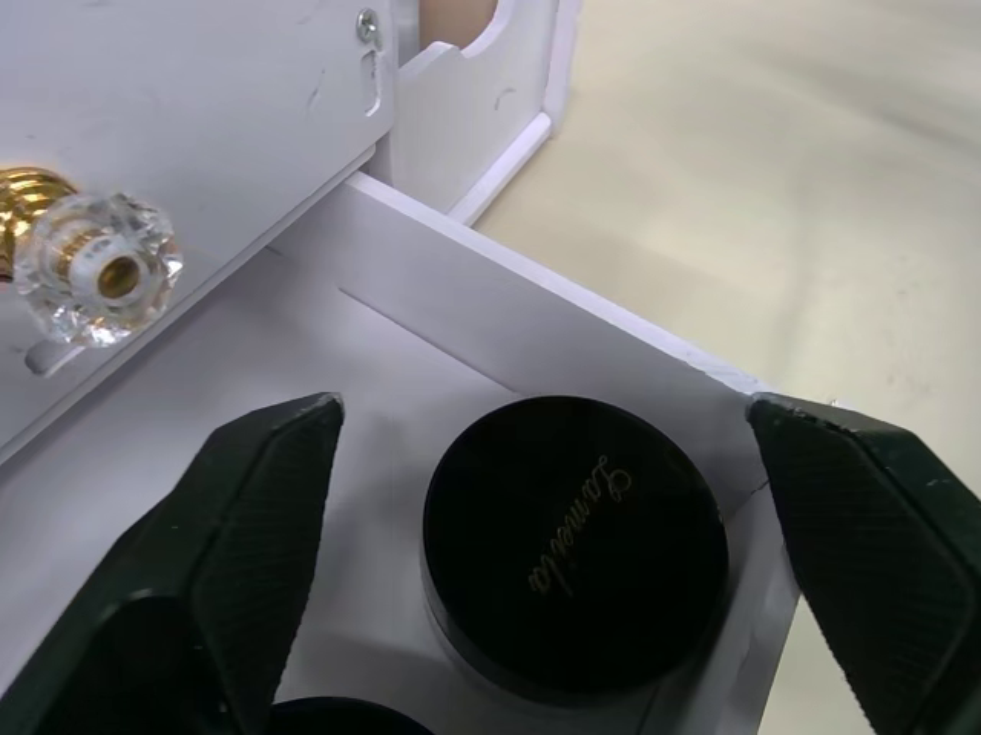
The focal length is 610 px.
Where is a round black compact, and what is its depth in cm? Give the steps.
Pixel: (575, 542)
Endpoints: (423, 545), (725, 545)
Size in the image = 725 - 423 = 302 px
Physical size: about 4.3 cm
Distance from the camera = focal length * physical size / size in the image = 610 * 4.3 / 302 = 8.7 cm
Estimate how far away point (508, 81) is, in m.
0.191
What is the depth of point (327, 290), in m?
0.155
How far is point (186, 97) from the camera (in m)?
0.079
